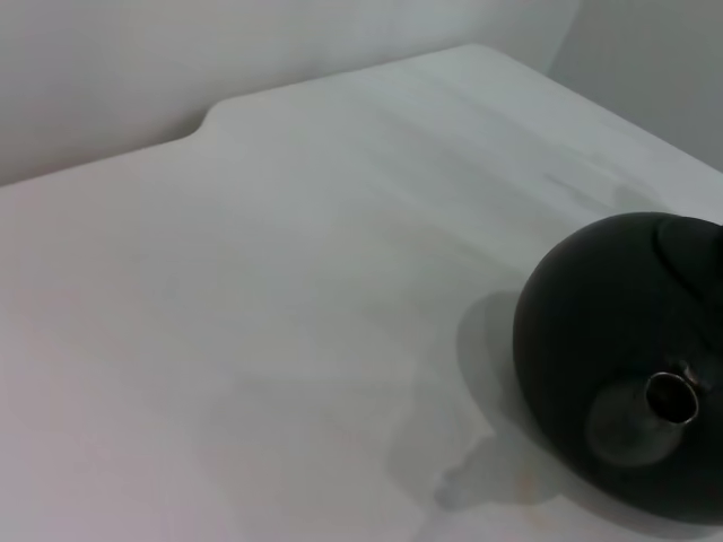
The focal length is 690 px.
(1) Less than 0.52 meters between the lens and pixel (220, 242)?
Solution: yes
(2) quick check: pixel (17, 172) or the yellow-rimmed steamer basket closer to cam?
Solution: not in the image
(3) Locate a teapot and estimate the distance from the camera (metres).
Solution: (599, 339), 0.23 meters
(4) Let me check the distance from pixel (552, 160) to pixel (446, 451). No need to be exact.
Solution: about 0.30 meters
